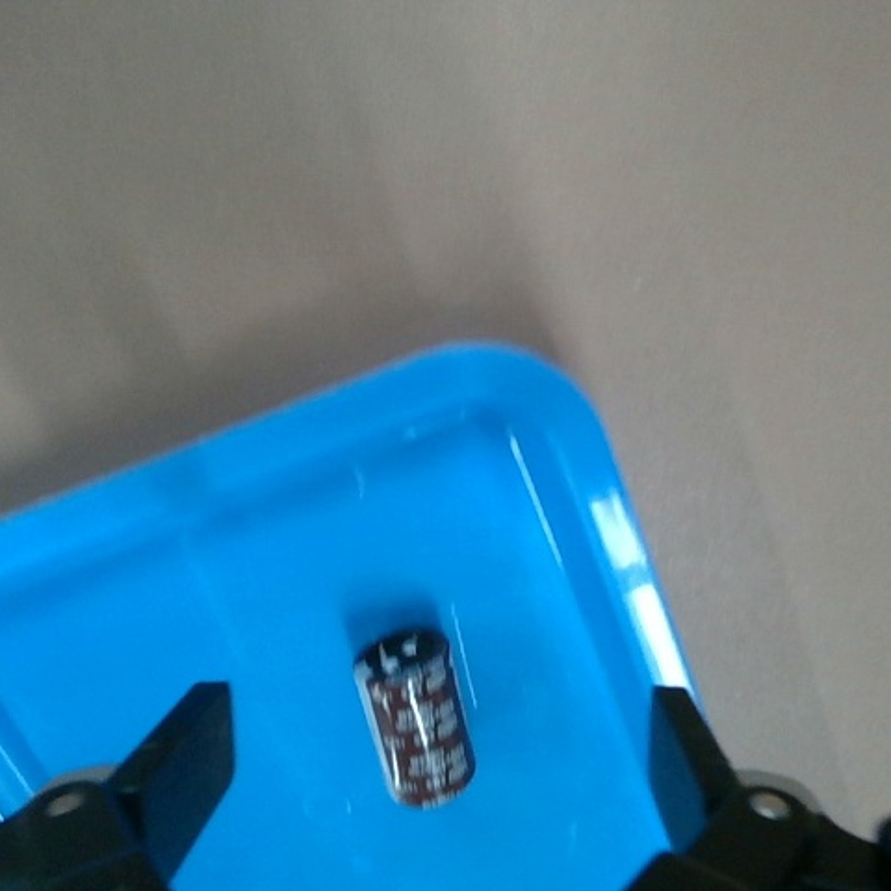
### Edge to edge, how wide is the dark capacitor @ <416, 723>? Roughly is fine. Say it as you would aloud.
Twenty-seven millimetres

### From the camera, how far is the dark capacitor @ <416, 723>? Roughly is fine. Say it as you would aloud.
Two hundred eight millimetres

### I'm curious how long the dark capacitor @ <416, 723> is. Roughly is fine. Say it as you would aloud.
Fifty-three millimetres

